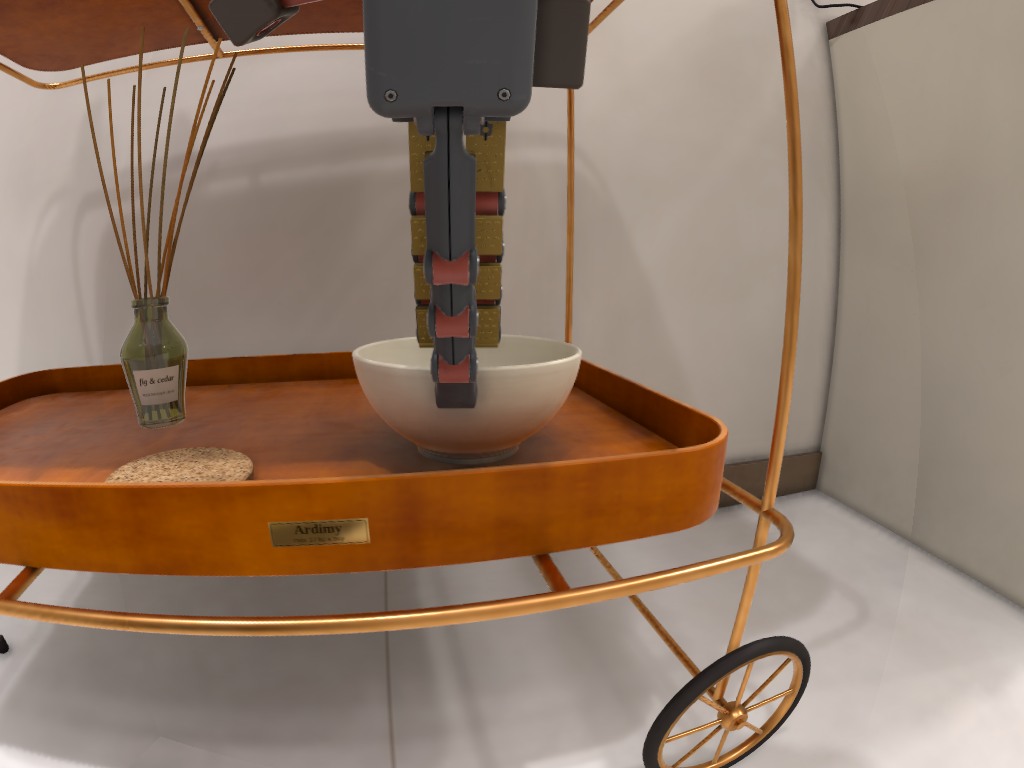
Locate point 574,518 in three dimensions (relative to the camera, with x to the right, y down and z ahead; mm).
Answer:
(30, 65, 247)

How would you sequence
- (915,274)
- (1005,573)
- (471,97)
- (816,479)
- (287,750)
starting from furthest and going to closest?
(816,479) → (915,274) → (1005,573) → (287,750) → (471,97)

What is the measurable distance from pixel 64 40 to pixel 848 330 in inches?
47.86

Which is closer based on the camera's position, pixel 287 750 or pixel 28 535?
pixel 28 535

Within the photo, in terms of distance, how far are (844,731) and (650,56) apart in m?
0.872

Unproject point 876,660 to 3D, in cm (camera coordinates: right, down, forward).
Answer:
(39.9, 30.2, 41.6)

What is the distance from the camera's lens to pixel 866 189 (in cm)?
70.6

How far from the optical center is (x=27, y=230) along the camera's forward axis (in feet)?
1.644

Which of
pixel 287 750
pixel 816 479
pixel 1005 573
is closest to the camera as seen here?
pixel 287 750

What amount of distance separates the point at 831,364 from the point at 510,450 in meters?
0.780

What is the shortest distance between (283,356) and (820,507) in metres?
0.884

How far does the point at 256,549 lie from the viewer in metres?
0.210

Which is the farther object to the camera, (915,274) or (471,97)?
(915,274)

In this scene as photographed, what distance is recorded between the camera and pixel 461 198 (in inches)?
6.73

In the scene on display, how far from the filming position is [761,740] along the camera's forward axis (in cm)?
32.5

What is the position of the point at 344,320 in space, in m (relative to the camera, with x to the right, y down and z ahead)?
(-0.216, -0.082, 0.644)

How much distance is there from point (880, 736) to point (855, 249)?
0.757 meters

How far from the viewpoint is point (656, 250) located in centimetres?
71.7

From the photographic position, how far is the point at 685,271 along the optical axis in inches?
28.88

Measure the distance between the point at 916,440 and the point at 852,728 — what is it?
1.649ft

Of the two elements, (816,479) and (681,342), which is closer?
(681,342)

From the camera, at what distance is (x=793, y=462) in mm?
847

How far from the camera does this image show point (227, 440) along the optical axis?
350 millimetres
